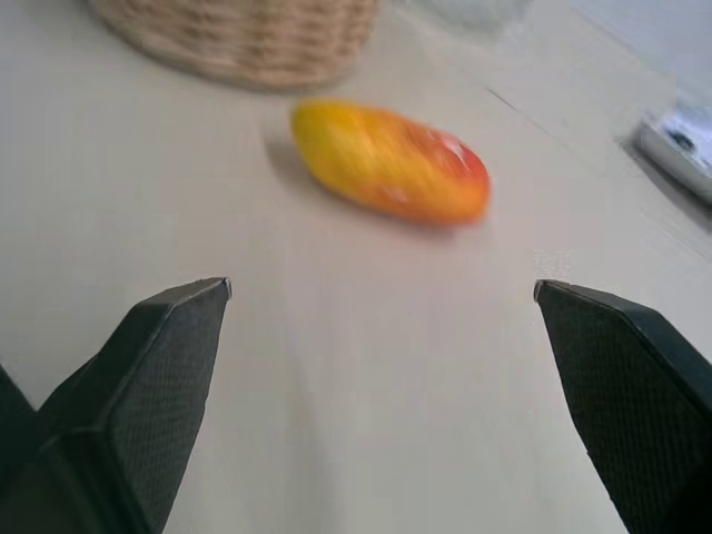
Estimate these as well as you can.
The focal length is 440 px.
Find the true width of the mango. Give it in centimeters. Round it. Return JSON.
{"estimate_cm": 5}
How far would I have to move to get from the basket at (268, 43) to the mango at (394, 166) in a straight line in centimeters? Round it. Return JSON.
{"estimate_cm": 11}
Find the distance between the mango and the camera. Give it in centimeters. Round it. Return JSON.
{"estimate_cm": 22}
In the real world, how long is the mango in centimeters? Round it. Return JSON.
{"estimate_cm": 11}
